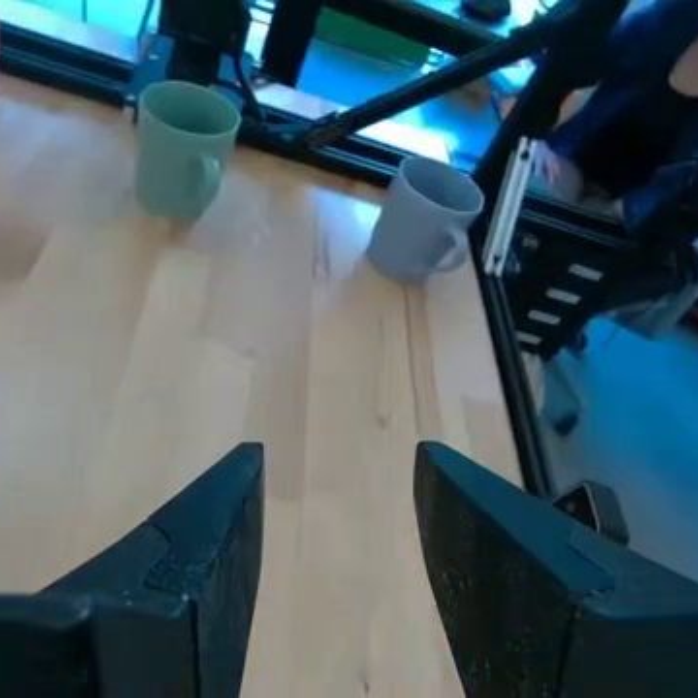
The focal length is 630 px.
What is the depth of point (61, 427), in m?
0.423
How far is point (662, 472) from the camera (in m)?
1.805
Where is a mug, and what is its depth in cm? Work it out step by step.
Position in the image: (171, 115)
Endpoints: (185, 220), (190, 84)
Apparent span = √((190 − 185)² + (220 − 84)²) = 136 px
Real span ≈ 12.2 cm
Distance = focal length × real span ÷ apparent span = 630 × 12.2 ÷ 136 = 56.5 cm
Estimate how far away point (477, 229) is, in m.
0.745
